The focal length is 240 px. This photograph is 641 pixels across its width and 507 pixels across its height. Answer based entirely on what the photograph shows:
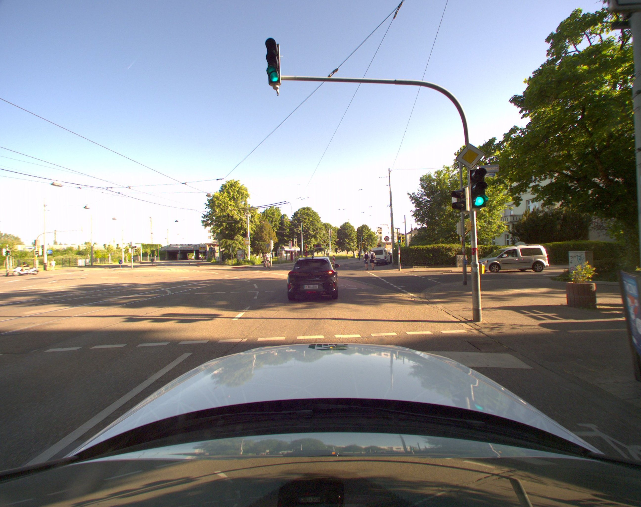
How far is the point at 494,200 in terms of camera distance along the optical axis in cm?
2393

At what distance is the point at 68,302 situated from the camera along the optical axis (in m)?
8.38

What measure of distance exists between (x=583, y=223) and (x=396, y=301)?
3084 cm

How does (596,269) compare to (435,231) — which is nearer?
(596,269)

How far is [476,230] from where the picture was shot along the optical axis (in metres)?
23.1

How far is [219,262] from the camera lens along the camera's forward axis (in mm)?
51357

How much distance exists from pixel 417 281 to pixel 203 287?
10.6m

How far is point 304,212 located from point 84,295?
5051 cm

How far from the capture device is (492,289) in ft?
29.5

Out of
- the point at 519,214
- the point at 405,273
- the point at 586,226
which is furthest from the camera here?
the point at 519,214

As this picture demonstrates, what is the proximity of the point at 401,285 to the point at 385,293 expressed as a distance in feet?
7.72

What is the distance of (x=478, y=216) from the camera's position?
2256cm

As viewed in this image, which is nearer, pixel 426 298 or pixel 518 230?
pixel 426 298

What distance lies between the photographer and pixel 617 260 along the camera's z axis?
10.9 meters

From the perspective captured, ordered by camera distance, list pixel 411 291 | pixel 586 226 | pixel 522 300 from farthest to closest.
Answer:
pixel 586 226 → pixel 411 291 → pixel 522 300

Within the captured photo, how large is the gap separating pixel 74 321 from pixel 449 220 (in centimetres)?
2456

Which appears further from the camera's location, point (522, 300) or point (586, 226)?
point (586, 226)

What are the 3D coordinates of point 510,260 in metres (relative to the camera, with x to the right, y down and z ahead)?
(12.72, 0.59, 16.43)

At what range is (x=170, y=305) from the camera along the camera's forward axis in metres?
7.44

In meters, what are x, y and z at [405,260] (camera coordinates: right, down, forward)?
(7.55, 0.81, 22.51)

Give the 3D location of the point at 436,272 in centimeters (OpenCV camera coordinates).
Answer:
(792, 145, 1706)

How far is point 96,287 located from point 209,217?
1227 inches

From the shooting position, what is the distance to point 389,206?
2683 cm
